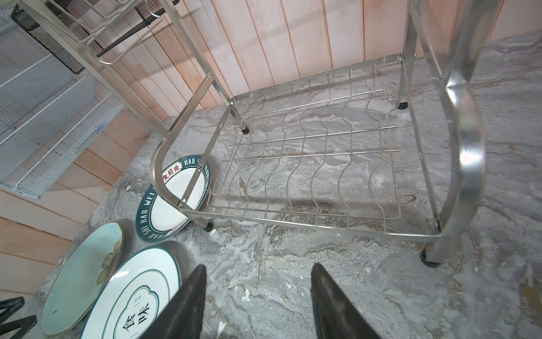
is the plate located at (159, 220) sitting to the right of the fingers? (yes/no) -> No
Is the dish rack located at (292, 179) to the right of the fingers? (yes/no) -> Yes
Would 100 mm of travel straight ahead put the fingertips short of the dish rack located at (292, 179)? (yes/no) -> Yes
